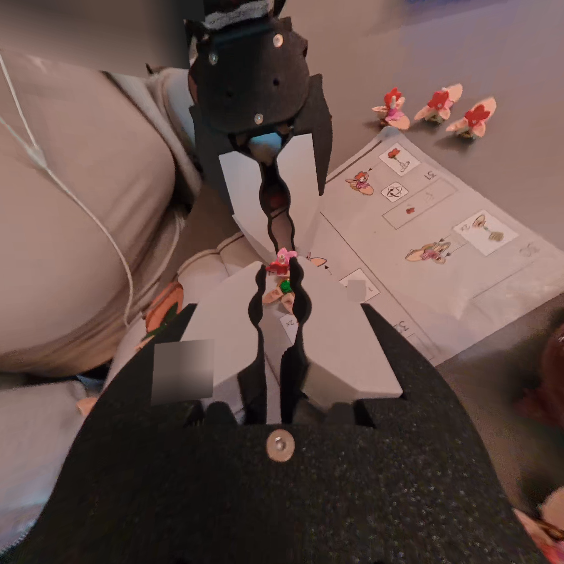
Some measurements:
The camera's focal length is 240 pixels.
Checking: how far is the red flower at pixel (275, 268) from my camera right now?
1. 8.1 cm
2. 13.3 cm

2

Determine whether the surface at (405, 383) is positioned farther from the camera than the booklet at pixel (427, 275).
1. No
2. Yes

1

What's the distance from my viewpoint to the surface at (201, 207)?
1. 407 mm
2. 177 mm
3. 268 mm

3

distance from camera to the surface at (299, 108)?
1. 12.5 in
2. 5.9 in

2

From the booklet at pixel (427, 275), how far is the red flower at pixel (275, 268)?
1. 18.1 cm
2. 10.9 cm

2

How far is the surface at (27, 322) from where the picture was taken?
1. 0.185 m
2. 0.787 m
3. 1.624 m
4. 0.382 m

1

